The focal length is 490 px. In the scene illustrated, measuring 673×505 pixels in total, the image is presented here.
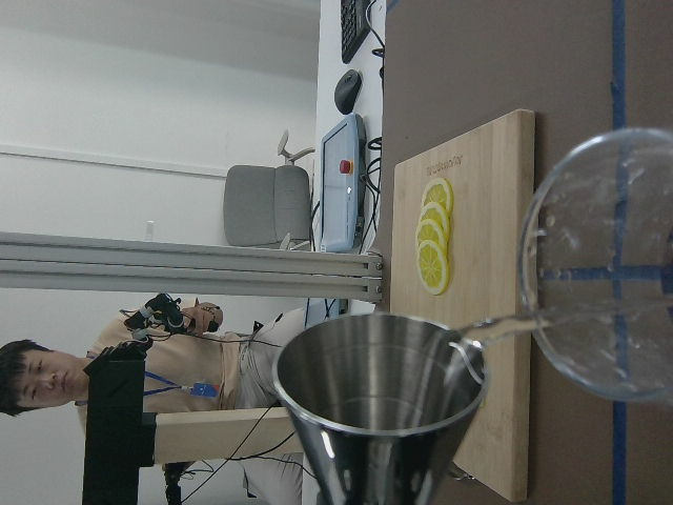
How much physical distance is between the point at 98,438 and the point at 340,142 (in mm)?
876

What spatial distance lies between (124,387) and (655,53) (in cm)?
117.1

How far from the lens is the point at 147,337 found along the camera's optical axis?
1.218 metres

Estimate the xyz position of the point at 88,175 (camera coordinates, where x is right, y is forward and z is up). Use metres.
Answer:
(-1.198, 2.360, 0.386)

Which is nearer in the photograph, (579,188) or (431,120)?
(579,188)

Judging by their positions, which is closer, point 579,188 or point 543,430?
point 579,188

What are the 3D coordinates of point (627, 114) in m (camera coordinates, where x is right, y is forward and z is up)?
(0.200, 0.336, 0.097)

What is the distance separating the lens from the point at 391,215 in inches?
26.34

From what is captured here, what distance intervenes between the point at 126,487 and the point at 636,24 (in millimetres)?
1273

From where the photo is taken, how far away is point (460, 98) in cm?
53.4

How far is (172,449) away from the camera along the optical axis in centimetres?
117.7

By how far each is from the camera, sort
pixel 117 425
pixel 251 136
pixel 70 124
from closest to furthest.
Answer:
pixel 117 425 → pixel 70 124 → pixel 251 136

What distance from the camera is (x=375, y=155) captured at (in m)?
0.999

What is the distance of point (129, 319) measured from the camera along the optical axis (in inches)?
47.59

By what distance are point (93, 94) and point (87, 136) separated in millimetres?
218

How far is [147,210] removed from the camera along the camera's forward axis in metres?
2.445

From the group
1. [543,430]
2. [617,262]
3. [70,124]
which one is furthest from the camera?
[70,124]

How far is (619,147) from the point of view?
0.124m

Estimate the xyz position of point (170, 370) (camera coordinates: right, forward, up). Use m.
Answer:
(-0.553, 1.628, -0.385)

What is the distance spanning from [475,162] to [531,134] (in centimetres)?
6.5

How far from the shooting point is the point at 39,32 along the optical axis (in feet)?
7.708

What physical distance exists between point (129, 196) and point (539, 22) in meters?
2.332

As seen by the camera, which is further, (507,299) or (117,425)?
(117,425)
